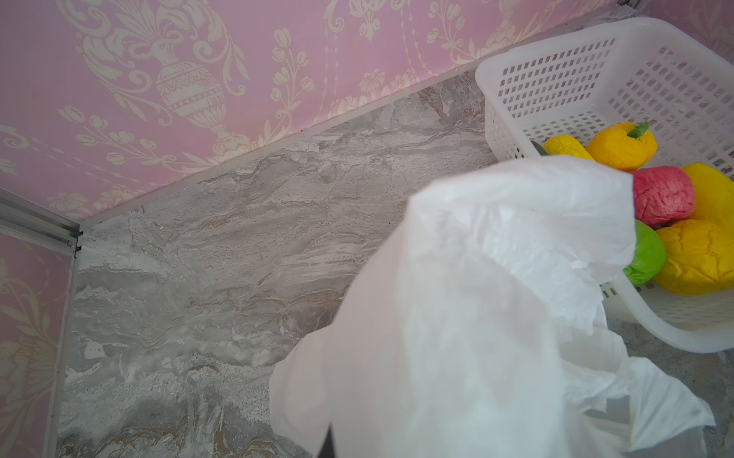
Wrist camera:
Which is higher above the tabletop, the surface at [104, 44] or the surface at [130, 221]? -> the surface at [104, 44]
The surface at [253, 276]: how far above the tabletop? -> about 0.0 centimeters
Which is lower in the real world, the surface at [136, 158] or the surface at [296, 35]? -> the surface at [136, 158]
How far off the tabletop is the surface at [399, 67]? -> about 3.2 centimeters
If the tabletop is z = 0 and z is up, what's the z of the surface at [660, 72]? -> about 7.2 centimeters
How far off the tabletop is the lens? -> about 33.5 centimeters
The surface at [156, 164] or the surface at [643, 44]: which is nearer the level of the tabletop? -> the surface at [156, 164]
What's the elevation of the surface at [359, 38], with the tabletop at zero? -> about 10.0 centimeters
